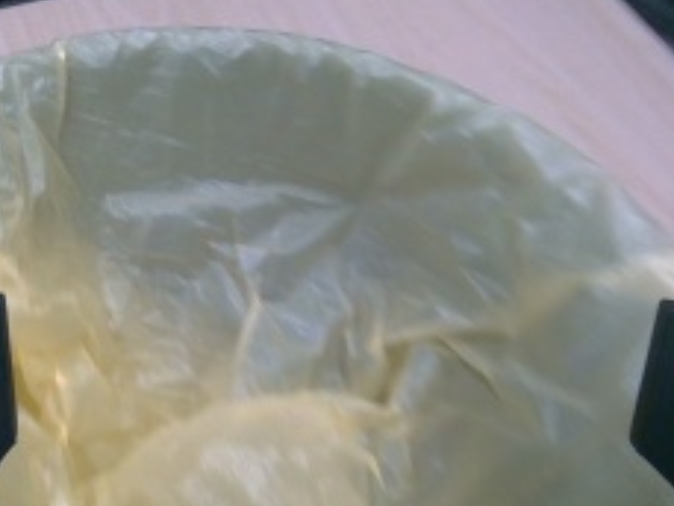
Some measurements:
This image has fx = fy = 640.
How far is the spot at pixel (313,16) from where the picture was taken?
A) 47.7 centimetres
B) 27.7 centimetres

A

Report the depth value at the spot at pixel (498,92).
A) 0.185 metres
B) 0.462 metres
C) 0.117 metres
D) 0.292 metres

B

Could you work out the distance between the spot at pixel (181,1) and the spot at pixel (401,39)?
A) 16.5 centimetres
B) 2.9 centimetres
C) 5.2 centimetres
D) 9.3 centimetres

A

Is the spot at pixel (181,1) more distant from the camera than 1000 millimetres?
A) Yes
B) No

B

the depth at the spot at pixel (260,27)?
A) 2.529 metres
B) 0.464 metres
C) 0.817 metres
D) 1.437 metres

B

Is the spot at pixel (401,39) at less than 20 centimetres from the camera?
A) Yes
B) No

B

